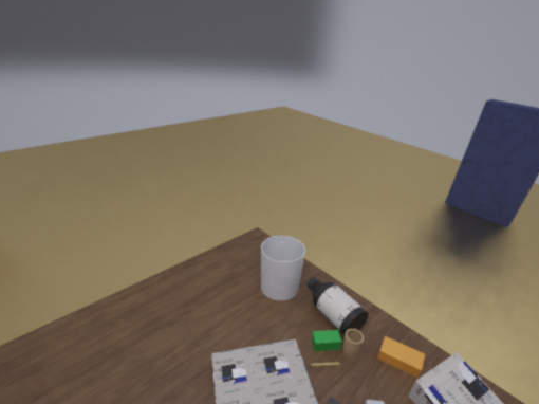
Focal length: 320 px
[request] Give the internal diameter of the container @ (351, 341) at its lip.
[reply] about 0.030 m
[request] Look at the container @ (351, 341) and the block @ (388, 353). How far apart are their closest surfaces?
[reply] about 0.038 m
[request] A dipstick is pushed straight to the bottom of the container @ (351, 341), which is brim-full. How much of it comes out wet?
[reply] about 0.041 m
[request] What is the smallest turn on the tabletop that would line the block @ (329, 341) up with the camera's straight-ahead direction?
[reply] about 83 degrees
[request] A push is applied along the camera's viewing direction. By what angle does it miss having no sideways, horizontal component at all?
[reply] about 61 degrees
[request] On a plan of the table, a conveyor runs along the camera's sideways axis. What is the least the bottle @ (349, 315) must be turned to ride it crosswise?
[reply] about 35 degrees
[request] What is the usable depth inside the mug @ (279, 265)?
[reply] about 0.115 m
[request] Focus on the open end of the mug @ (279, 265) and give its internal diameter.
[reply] about 0.097 m
